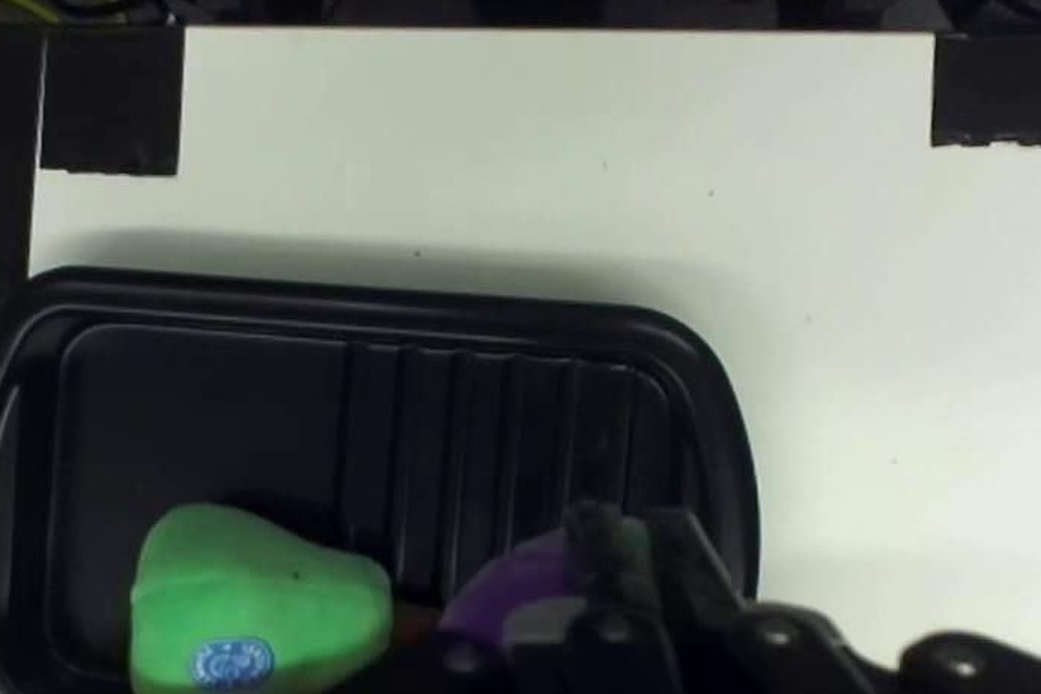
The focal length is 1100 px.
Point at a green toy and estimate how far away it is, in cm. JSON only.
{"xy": [253, 620], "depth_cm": 31.1}
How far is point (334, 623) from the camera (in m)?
0.32
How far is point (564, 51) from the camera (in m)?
0.35
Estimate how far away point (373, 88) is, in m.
0.36
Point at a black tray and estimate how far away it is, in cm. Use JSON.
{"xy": [193, 402], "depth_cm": 37.6}
